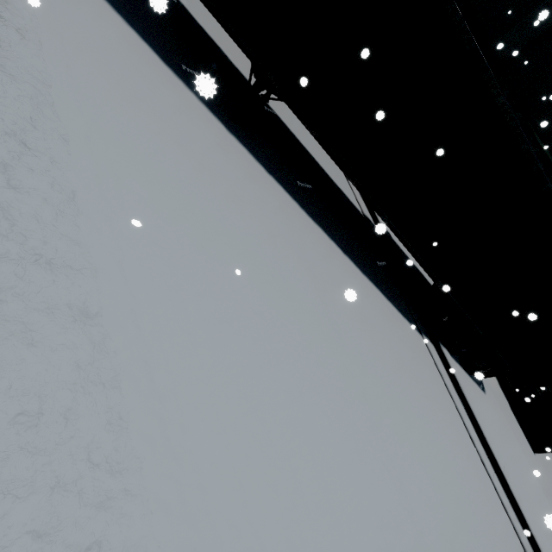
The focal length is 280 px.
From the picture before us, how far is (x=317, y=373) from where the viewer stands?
4.95 m

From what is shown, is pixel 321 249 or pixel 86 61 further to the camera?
pixel 321 249

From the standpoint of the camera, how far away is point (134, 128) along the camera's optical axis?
14.5 ft

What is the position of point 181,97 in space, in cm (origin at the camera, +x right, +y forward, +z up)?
(-190, 556, 361)

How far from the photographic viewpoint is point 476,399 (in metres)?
8.91

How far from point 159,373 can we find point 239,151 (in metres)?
4.91

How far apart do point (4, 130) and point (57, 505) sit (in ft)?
12.4

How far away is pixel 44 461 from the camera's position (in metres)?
2.27

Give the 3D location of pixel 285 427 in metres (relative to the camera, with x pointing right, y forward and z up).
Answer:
(0.13, 4.04, -2.22)

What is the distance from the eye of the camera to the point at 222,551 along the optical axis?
292 centimetres

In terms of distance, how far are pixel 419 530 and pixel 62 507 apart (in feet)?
19.4

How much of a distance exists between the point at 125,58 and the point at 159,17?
7.36ft

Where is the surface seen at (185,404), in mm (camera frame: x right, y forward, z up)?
(-1077, 3268, -1516)

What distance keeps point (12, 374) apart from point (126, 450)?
1.22 meters

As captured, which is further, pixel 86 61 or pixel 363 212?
pixel 363 212

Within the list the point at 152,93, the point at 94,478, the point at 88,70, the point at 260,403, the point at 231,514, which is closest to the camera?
the point at 94,478

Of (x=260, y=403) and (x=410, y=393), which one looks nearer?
(x=260, y=403)

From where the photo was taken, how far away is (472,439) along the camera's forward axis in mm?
8055

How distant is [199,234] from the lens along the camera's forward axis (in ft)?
14.6

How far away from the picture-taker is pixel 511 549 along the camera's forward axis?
7.02m

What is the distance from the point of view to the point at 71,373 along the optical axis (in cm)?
262

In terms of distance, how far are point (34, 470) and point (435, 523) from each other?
22.6ft

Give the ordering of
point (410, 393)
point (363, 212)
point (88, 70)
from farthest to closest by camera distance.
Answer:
point (363, 212) → point (410, 393) → point (88, 70)
